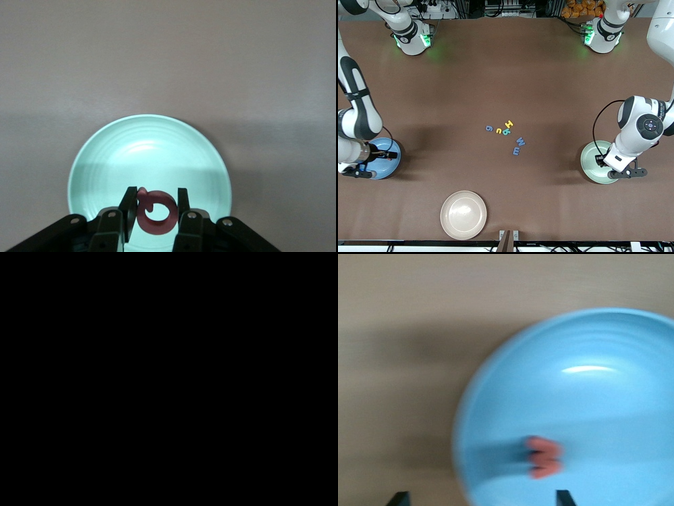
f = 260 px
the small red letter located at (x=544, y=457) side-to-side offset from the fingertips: right: 4.5 cm
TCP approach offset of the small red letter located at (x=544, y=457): 4.0 cm
